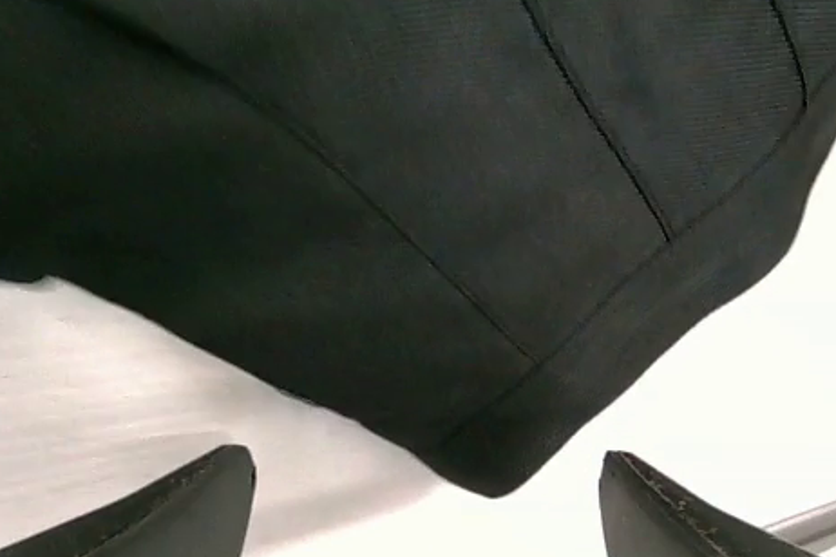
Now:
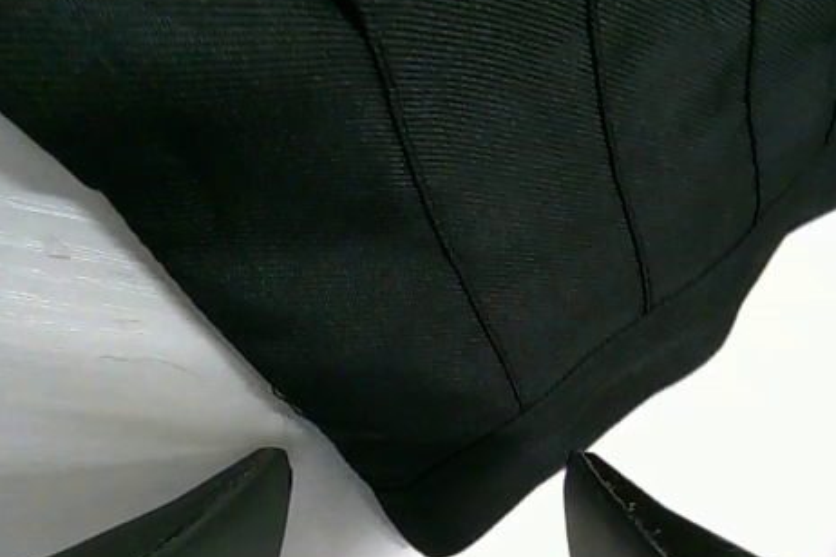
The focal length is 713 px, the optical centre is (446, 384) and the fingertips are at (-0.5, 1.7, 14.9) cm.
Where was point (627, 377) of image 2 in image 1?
[665, 306]
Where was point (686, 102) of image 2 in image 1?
[668, 3]
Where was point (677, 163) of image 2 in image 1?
[672, 75]
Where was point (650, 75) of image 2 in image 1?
out of view
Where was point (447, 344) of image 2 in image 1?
[431, 322]
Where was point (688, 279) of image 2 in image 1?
[719, 194]
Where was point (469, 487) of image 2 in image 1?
[502, 435]
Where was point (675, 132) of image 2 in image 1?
[661, 42]
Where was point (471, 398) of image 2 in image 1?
[472, 366]
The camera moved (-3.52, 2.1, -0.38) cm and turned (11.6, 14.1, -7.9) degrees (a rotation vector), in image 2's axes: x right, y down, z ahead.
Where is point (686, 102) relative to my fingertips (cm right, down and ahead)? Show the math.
Same point in image 1: (668, 3)
Lens distortion: small
Corrected for the turn = (668, 3) rotated by (-11.6, -14.1, 7.9) degrees = (511, 204)
Shift in x = 511 - 686 = -175 px
Pixels from centre = 511 - 446 = 65 px
Depth = (focal length * move right - pixels from centre * move ahead) / shift = (713 * (-3.52) - 65 * (-0.38)) / (-175) = (-2509.76 - (-24.7)) / (-175) = -2485.06 / (-175) = 14.2 cm
Right of the camera = (x - centre x) * depth / focal length = (686 - 446) * 14.2 / 713 = 4.8 cm
Down from the camera = (y - centre y) * depth / focal length = (102 - 384) * 14.2 / 713 = -5.6 cm
From the fingertips = (right, down, depth) - fingertips = (4.8, -5.6, 14.2) - (-0.5, 1.7, 14.9) = (5.3, -7.3, -0.7) cm
Between the fingers? no
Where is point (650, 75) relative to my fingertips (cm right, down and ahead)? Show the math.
Same point in image 1: out of view, so can't triangulate
Depth by eye: about 14.1 cm
Right of the camera = (x - centre x) * depth / focal length = (650 - 446) * 14.1 / 713 = 4.0 cm
Down from the camera = (y - centre y) * depth / focal length = (75 - 384) * 14.1 / 713 = -6.1 cm
From the fingertips = (right, down, depth) - fingertips = (4.0, -6.1, 14.1) - (-0.5, 1.7, 14.9) = (4.5, -7.8, -0.8) cm
Between the fingers? no
